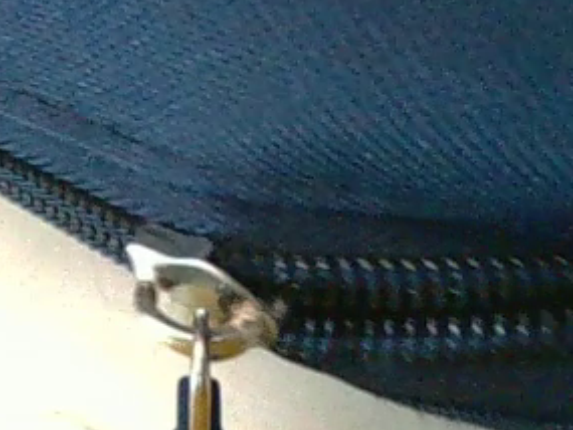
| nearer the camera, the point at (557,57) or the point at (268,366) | the point at (557,57) |
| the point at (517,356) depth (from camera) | 9.3 cm |
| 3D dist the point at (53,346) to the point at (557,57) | 8.3 cm |
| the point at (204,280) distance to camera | 9.6 cm |
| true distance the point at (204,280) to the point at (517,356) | 3.7 cm |
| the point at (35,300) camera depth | 12.5 cm |
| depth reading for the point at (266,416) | 11.2 cm |
